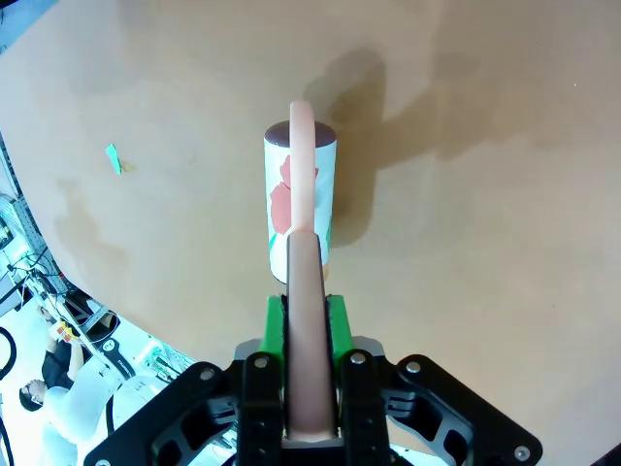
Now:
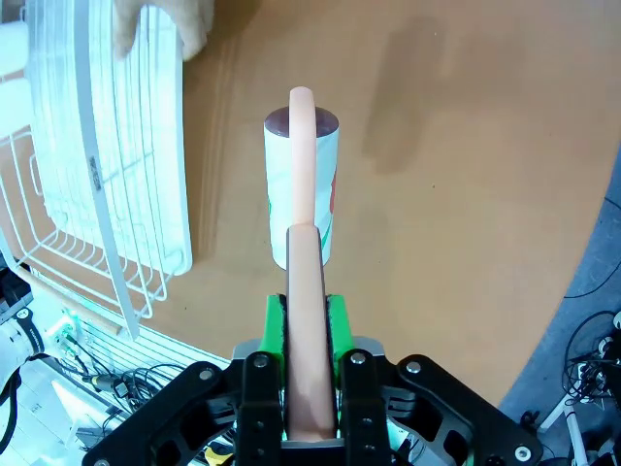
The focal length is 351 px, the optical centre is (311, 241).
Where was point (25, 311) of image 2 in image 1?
[111, 342]
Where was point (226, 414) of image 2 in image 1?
on the gripper
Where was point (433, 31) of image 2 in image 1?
[565, 73]
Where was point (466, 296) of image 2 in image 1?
[568, 403]
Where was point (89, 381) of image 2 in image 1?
hidden
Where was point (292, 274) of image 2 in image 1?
moved
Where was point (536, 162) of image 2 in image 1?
out of view
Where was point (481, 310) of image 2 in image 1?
[582, 413]
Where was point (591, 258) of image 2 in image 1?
out of view
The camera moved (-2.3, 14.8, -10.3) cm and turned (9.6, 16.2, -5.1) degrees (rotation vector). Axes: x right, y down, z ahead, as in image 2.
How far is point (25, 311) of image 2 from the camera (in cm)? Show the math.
Same point in image 1: (111, 342)
Lens distortion: too large to triangulate
Depth ~ 67.1 cm
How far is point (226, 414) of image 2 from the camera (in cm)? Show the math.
Same point in image 1: it moves with the camera, so can't triangulate
Depth ~ 10.1 cm
